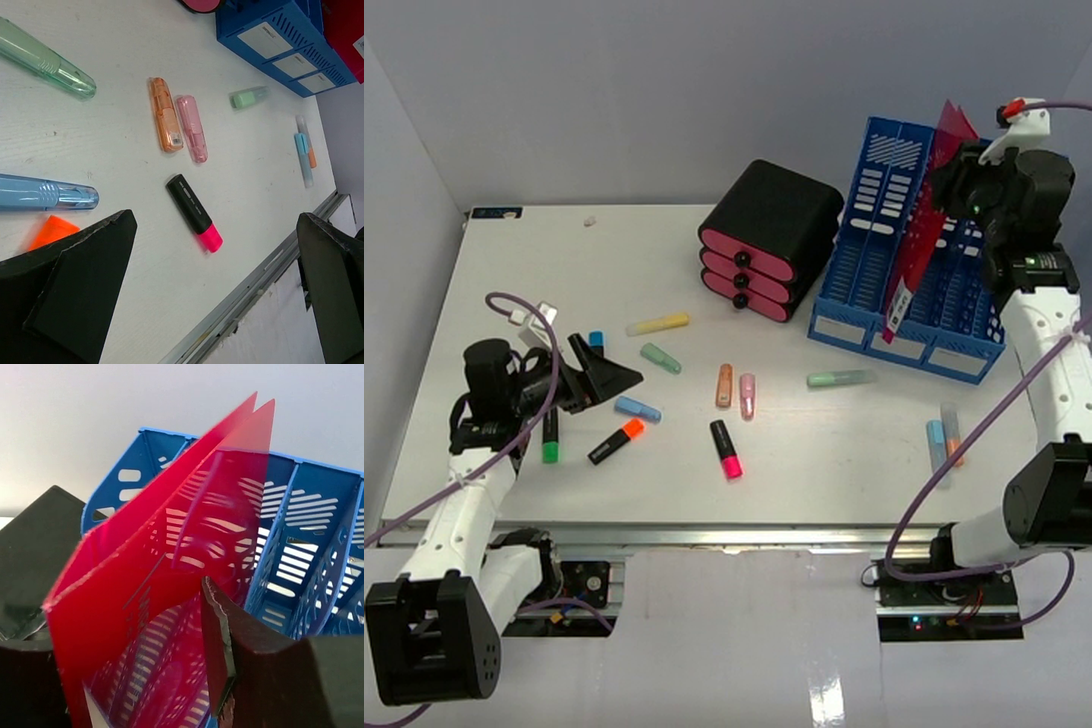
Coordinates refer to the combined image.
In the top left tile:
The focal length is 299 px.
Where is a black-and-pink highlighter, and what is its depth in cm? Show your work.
Location: (193, 214)
Edge pixels: (186, 219), (204, 208)
Span in the image = sqrt((204 - 186)**2 + (219 - 208)**2) = 21 px
Actual span ~ 2.5 cm
Depth = focal length * actual span / span in the image = 299 * 2.5 / 21 = 35.6 cm
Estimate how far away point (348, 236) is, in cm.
10.7
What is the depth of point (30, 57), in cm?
23.2
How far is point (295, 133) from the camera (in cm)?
63.3
